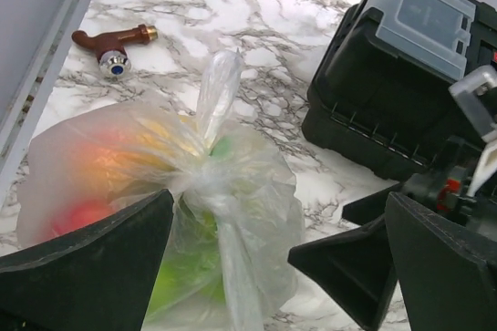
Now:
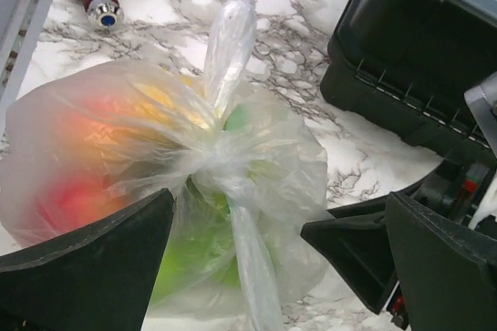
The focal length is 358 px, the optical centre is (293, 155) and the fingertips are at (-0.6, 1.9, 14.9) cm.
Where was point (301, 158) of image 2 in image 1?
[274, 179]
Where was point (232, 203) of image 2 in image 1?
[218, 221]
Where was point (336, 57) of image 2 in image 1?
[314, 102]
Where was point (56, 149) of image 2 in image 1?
[70, 171]
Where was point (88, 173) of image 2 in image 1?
[95, 191]
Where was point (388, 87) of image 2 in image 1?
[359, 127]
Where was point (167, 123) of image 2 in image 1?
[163, 149]
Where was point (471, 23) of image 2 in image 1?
[421, 75]
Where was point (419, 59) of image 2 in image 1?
[383, 103]
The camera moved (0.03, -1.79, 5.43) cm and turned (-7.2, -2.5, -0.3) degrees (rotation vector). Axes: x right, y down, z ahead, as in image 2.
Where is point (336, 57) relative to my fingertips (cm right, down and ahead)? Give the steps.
Match in image 1: (314, 102)
Lens distortion: small
Without the rotation = (314, 102) rotated by (7.2, 2.5, 0.3) degrees = (331, 55)
Parallax in x = 331 - 336 = -5 px, too small to triangulate
Depth ≈ 36.7 cm
Right of the camera = (x - centre x) · depth / focal length = (336 - 293) · 36.7 / 358 = 4.4 cm
Down from the camera = (y - centre y) · depth / focal length = (57 - 155) · 36.7 / 358 = -10.0 cm
Offset = (right, down, depth) - fingertips = (4.4, -10.0, 36.7) - (-0.6, 1.9, 14.9) = (5.0, -11.9, 21.8) cm
Between the fingers? no
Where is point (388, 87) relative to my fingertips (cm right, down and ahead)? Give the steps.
Match in image 1: (359, 127)
Lens distortion: small, but the parallax is too slight for a reliable depth
Depth ≈ 36.0 cm
Right of the camera ≈ 9.7 cm
Down from the camera ≈ -6.8 cm
Offset = (right, down, depth) - fingertips = (9.7, -6.8, 36.0) - (-0.6, 1.9, 14.9) = (10.3, -8.7, 21.1) cm
Between the fingers? no
